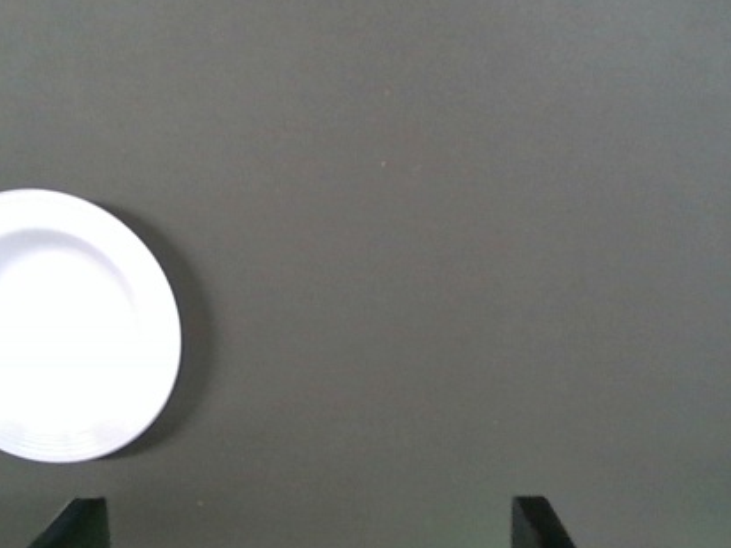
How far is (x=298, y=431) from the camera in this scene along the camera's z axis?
570mm

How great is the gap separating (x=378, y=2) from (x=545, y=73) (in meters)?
0.13

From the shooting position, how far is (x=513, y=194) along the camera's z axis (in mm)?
528

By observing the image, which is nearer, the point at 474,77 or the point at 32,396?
the point at 474,77

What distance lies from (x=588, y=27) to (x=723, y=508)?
15.75 inches

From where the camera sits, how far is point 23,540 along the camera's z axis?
1.972 ft

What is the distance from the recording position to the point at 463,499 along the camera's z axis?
575mm

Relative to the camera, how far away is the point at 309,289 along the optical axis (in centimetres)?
54.8

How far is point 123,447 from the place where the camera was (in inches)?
22.83

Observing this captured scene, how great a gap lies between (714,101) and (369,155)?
255 millimetres

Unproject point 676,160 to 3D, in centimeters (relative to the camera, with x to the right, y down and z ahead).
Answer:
(23.2, -8.5, 51.9)

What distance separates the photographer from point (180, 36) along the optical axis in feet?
1.69

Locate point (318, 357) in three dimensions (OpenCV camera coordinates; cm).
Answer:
(-3.9, 6.8, 55.8)

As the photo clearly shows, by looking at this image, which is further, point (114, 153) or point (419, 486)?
point (419, 486)

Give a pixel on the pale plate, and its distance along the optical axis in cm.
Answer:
(45, 325), 55.4 cm

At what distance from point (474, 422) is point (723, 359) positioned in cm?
20.0

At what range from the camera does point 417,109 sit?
0.52 meters
